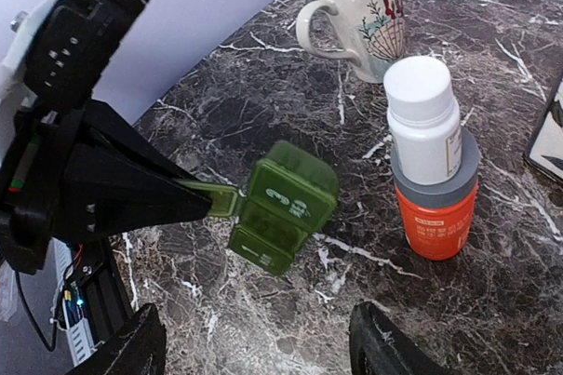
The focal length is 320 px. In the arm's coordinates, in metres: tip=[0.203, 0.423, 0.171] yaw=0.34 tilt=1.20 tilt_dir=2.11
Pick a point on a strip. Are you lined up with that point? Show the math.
Strip: pixel (284, 205)
Going straight down, the gripper lands at: (352, 351)
Error right in the image ≈ 0.001 m
Error up in the image ≈ 0.059 m
Image right, in the arm's axes = (cos(yaw), sin(yaw)) = (cos(0.34), sin(0.34)) = (0.943, 0.333)
Image up, in the arm's axes = (-sin(yaw), cos(yaw)) = (-0.333, 0.943)
Move = error right × image right + error up × image up = 0.001 × (0.943, 0.333) + 0.059 × (-0.333, 0.943) = (-0.019, 0.056) m
Goal = tip + move = (0.203, 0.423) + (-0.019, 0.056) = (0.184, 0.479) m
Length of the move = √((-0.019)² + 0.056²) = 0.059 m
Lined up (within 0.02 m)? 0.059 ≥ 0.02, so no
